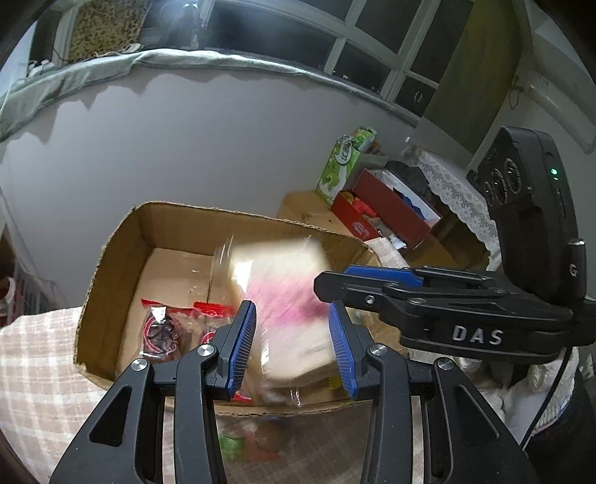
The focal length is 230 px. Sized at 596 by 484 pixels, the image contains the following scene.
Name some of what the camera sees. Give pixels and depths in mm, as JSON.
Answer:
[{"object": "open cardboard box", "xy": [111, 260], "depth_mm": 146}]

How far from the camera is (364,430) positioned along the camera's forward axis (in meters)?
0.16

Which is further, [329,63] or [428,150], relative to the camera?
[329,63]

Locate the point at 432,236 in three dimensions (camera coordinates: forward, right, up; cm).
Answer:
(100.6, 70.0, 5.5)

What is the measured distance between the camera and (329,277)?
0.13m

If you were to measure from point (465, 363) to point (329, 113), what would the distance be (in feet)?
2.35

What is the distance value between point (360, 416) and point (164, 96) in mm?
625

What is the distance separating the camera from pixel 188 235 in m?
0.22

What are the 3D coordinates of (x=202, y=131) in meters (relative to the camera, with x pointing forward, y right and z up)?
(0.472, -0.222, 0.281)

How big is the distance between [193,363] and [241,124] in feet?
1.91

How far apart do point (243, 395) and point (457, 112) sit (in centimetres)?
144.0

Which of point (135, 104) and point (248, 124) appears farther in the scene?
point (248, 124)

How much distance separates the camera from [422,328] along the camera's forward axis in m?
0.07

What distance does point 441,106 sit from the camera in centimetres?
75.1

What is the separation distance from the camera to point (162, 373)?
0.06 metres

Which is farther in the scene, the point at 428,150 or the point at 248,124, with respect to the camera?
the point at 428,150

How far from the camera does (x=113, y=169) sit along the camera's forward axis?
0.39 m

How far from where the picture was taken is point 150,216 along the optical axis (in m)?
0.20
